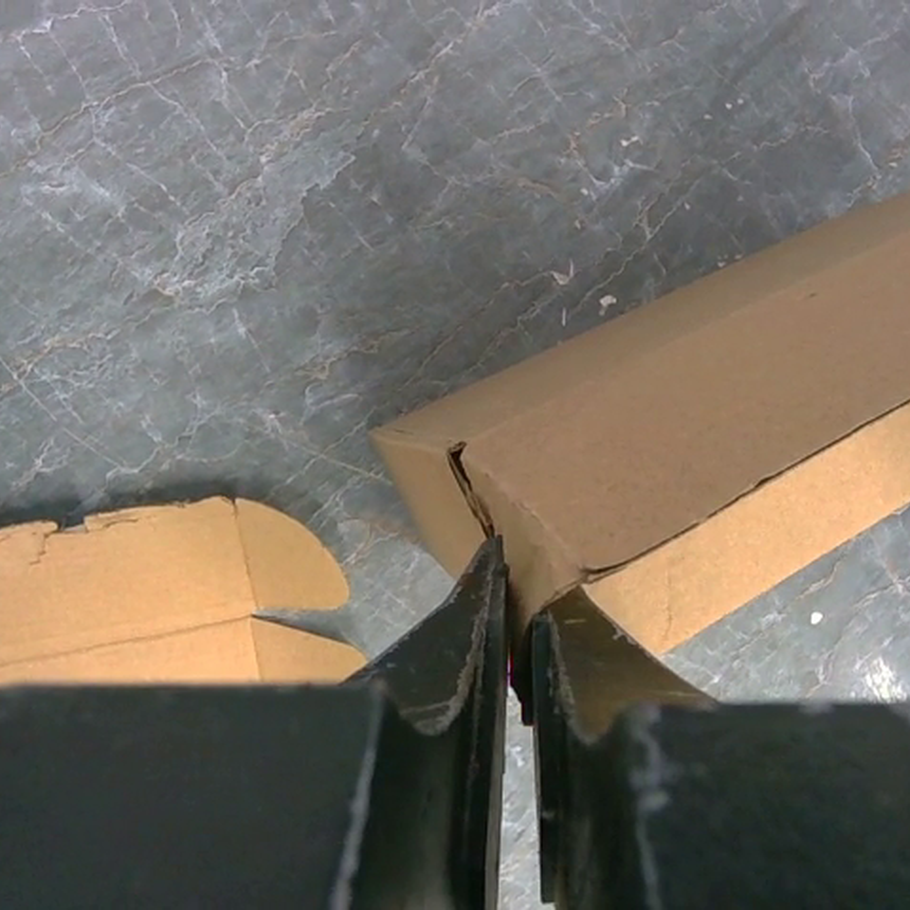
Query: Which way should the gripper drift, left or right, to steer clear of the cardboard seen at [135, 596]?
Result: right
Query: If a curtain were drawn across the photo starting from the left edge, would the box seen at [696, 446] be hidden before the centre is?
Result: no
